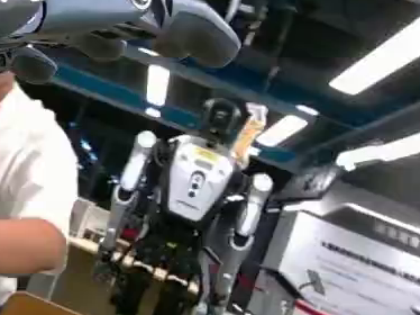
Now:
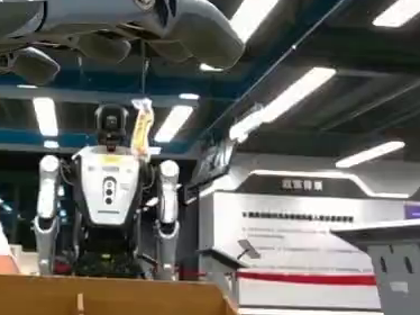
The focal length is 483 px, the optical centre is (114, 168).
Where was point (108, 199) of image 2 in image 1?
[191, 193]
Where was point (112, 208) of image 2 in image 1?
[192, 203]
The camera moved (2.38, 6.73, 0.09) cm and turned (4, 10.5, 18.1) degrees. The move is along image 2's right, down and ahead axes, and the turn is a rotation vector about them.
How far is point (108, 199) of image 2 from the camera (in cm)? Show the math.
Same point in image 1: (191, 193)
Lens distortion: small
Corrected for the turn = (191, 193) rotated by (-4, -10.5, -18.1) degrees = (113, 215)
Shift in y = 215 - 199 = 16 px
Pixels from centre = 215 - 168 = 47 px
Depth = (focal length · move down - pixels from centre · move ahead) / shift = (483 · 6.73 - 47 · 0.09) / 16 = (3250.59 - 4.23) / 16 = 3246.36 / 16 = 202.9 cm
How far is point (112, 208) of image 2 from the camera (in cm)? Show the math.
Same point in image 1: (192, 203)
Lens distortion: small
Corrected for the turn = (192, 203) rotated by (-4, -10.5, -18.1) degrees = (117, 224)
Shift in y = 224 - 208 = 16 px
Pixels from centre = 224 - 168 = 56 px
Depth = (focal length · move down - pixels from centre · move ahead) / shift = (483 · 6.73 - 56 · 0.09) / 16 = (3250.59 - 5.04) / 16 = 3245.55 / 16 = 202.8 cm
